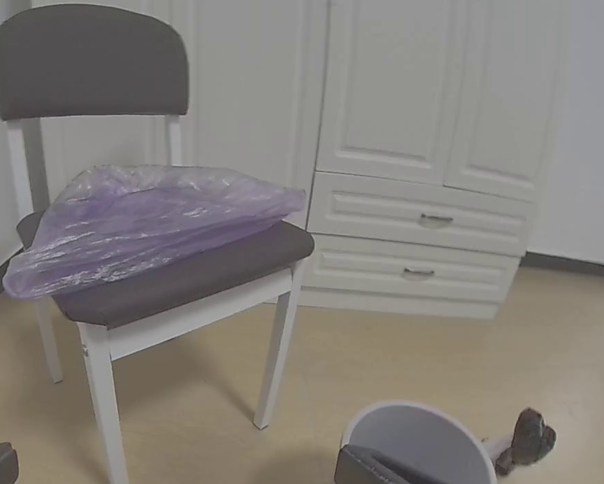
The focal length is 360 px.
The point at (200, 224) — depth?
42.0 centimetres
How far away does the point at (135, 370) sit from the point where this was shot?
76.7 centimetres
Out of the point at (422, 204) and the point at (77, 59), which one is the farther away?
the point at (422, 204)
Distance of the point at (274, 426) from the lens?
72.3 centimetres
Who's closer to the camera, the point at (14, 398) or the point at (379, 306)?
the point at (14, 398)
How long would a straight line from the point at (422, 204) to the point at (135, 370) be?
93.4 centimetres
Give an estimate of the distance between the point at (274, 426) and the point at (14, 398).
60.0 centimetres
